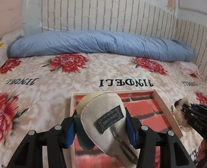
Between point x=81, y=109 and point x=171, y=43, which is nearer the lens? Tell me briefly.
Closer: point x=81, y=109
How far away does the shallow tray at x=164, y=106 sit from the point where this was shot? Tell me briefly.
30.0 centimeters or so.
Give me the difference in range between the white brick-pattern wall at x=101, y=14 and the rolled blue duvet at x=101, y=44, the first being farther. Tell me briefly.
Approximately 18.4 centimeters.
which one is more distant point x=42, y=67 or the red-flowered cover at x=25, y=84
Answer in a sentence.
Point x=42, y=67 is deeper.
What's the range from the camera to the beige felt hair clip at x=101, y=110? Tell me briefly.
8.8 centimeters or so.
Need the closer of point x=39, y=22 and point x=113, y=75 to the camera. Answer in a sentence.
Point x=113, y=75 is in front.
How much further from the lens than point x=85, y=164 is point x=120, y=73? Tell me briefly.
Approximately 33.5 centimeters.
